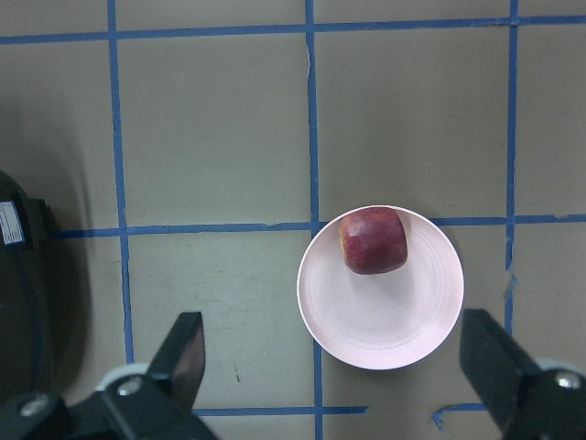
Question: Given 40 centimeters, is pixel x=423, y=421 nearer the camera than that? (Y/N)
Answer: N

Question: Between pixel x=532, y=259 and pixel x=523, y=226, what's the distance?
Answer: about 4.3 centimeters

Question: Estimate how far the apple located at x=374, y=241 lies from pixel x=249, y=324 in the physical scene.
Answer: about 20.2 centimeters

